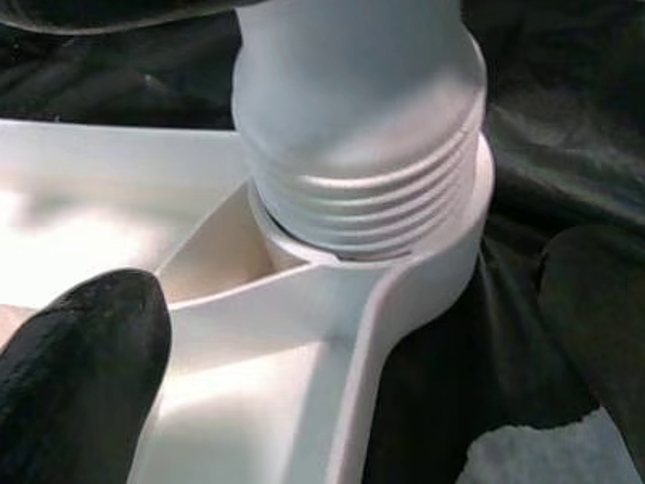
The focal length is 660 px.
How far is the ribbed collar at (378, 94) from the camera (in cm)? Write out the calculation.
True size ≈ 4.4 cm
Opposite edges: (234, 116), (486, 79)
Size in the image = sqrt((486 - 234)^2 + (116 - 79)^2) = 255 px
Depth = focal length * true size / size in the image = 660 * 4.4 / 255 = 11.4 cm
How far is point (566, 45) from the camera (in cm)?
19.3
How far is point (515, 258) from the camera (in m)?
0.159
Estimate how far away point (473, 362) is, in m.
0.145
